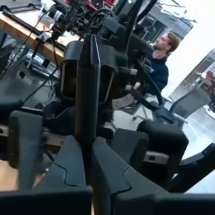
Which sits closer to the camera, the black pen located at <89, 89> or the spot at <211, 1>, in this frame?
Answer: That's the black pen located at <89, 89>.
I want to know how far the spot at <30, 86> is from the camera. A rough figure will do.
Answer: Close to 2.3 meters.
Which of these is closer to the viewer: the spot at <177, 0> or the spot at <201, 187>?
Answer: Going with the spot at <201, 187>.
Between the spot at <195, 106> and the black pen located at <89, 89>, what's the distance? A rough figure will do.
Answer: Best guess: 3.8 meters.
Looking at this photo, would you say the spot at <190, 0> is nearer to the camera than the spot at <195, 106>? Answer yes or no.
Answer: No
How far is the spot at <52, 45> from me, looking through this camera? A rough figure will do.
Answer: Roughly 1.5 meters.
